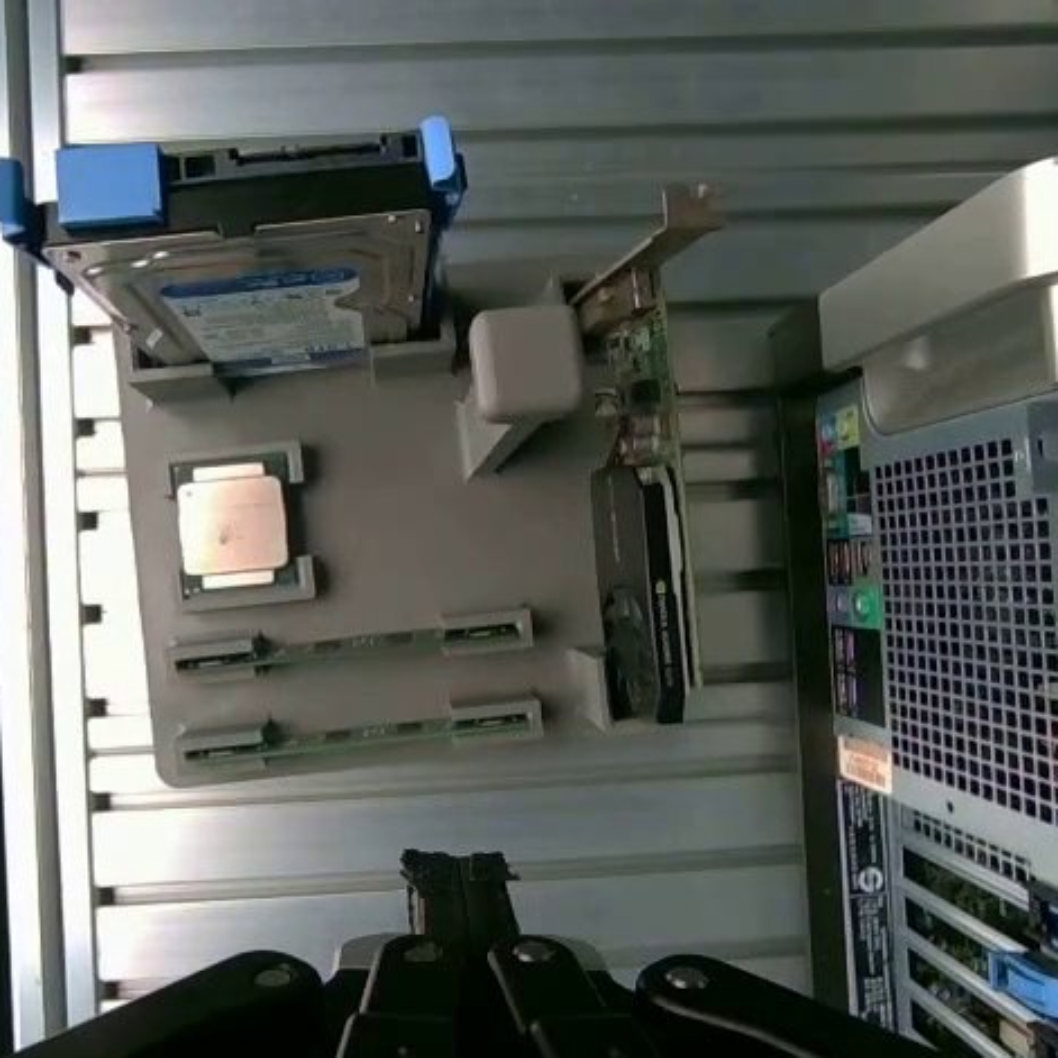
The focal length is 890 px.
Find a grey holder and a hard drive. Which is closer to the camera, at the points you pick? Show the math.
Grey holder: at (371, 571), depth: about 37.1 cm
Hard drive: at (259, 290), depth: about 26.8 cm
Comparison: 26.8 < 37.1
Closer: hard drive
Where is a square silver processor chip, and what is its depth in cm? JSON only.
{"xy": [236, 524], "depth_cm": 35.7}
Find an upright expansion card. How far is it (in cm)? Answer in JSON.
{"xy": [645, 585], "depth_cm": 30.2}
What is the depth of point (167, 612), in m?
0.370
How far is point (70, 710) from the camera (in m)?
0.375
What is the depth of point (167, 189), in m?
0.225
